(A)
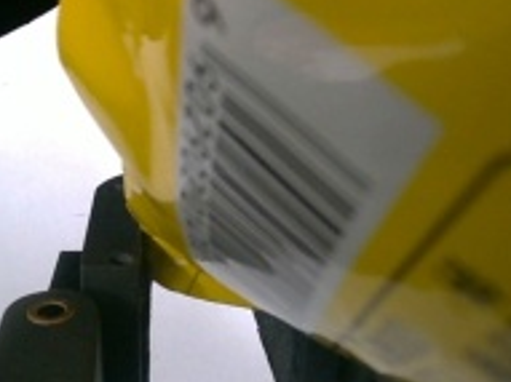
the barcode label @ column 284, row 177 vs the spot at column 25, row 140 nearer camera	barcode label @ column 284, row 177
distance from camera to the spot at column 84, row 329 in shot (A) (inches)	2.7
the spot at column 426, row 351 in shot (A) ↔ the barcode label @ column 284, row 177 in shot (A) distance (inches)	1.1
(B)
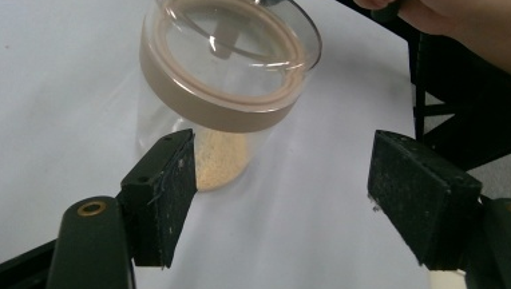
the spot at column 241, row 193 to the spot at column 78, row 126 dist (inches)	4.5
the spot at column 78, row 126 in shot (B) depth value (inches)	7.2
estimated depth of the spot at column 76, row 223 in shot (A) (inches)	10.7
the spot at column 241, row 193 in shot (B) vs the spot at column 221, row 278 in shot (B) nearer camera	spot at column 221, row 278 in shot (B)
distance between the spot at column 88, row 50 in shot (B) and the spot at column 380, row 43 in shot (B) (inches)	13.2
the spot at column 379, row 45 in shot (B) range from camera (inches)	14.7
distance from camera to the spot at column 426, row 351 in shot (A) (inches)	2.7
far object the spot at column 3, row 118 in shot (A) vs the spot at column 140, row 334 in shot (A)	spot at column 3, row 118 in shot (A)
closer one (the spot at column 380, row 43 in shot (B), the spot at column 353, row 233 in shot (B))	spot at column 353, row 233 in shot (B)
